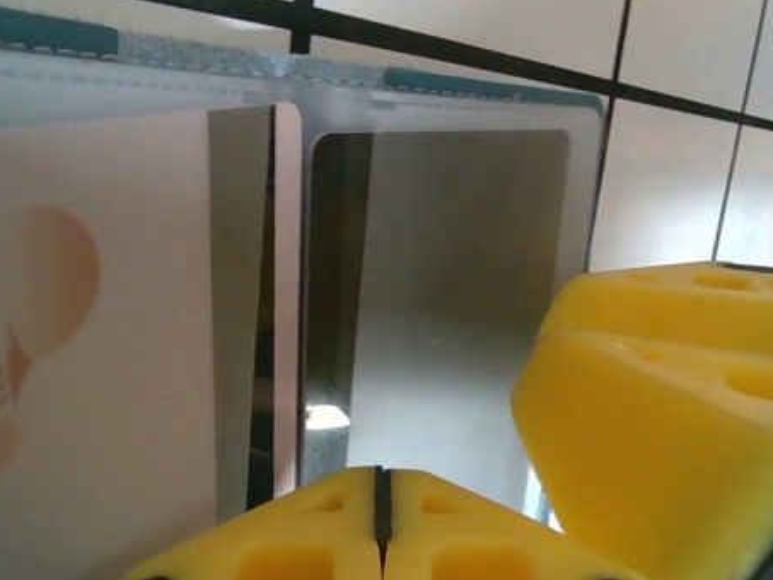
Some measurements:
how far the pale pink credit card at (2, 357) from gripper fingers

0.053 m

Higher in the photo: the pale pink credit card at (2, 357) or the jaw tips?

the pale pink credit card at (2, 357)

